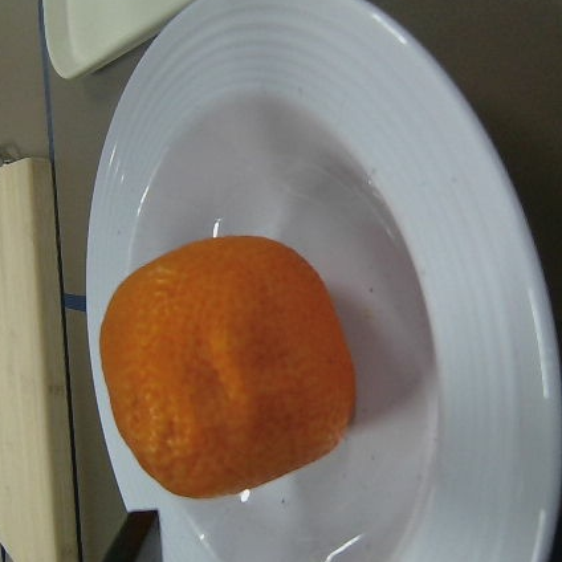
how wide the orange is?
Answer: approximately 6.5 centimeters
Quick one: depth of the plate near (282, 114)?
Answer: approximately 17.5 centimeters
